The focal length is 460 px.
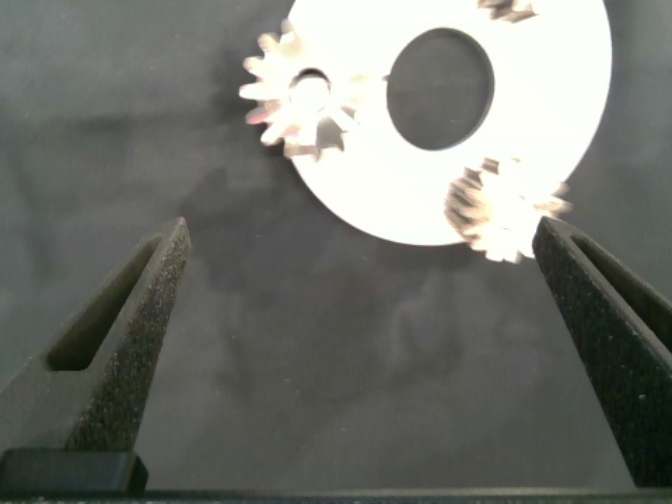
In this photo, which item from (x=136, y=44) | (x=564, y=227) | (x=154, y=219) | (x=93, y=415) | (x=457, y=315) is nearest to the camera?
(x=93, y=415)

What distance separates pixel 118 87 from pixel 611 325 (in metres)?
0.20

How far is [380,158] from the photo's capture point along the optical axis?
0.672 ft

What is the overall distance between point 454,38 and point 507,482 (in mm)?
254

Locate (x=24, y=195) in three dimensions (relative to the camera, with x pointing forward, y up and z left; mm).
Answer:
(209, 27, 148)

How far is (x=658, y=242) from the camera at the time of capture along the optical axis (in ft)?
0.75

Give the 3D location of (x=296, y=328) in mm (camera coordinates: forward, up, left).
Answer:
(240, -40, 21)

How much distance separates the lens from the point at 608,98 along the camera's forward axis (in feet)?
0.67

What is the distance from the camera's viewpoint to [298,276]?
0.23 meters

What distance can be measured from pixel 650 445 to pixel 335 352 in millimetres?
174

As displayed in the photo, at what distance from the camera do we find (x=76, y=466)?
0.06m

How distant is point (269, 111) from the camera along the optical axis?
0.543ft

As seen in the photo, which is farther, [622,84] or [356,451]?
[356,451]

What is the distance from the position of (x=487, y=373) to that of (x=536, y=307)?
0.04 metres

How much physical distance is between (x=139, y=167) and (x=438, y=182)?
13.8 centimetres

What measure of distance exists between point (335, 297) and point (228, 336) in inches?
2.39

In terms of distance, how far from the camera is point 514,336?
0.25 metres

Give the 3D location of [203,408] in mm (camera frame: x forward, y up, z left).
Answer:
(255, -89, 75)

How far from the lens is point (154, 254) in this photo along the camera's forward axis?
107mm

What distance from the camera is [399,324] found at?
0.790 ft

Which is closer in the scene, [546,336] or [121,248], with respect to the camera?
[121,248]

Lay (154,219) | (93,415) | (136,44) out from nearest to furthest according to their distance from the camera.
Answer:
(93,415) → (136,44) → (154,219)

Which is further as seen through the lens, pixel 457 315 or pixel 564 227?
pixel 457 315
